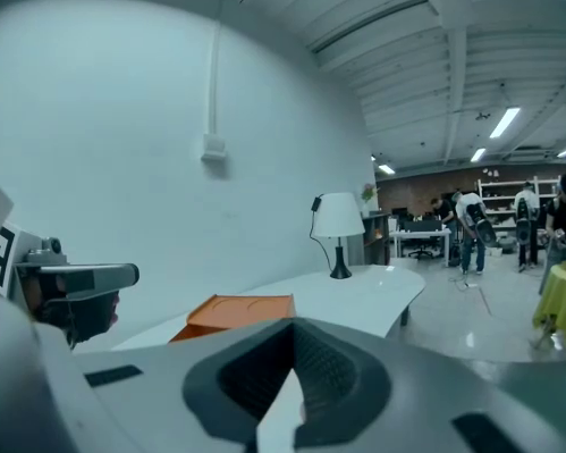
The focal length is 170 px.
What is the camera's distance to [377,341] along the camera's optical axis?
6.7cm

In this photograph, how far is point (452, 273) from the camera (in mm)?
2293

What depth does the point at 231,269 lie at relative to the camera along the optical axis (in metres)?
0.659

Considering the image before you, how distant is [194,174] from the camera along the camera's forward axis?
0.575 metres

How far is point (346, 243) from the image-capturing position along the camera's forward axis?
1.320 meters

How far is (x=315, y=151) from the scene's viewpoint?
1086 mm

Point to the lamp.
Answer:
(338, 223)

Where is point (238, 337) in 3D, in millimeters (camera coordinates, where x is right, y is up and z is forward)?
(-24, -57, 78)

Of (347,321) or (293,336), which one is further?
(347,321)

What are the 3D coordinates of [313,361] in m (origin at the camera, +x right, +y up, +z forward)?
(0.016, -0.074, 0.077)

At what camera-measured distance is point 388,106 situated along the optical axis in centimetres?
199.2

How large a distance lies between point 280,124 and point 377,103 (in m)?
2.154

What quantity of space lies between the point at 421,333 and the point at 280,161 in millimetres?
2043

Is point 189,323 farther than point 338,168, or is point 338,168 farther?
point 338,168

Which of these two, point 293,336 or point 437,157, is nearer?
point 293,336

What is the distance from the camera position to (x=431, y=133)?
2.507 m

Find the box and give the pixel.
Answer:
(234, 312)

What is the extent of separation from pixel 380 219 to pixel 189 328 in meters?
1.805

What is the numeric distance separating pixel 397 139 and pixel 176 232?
4.141 m
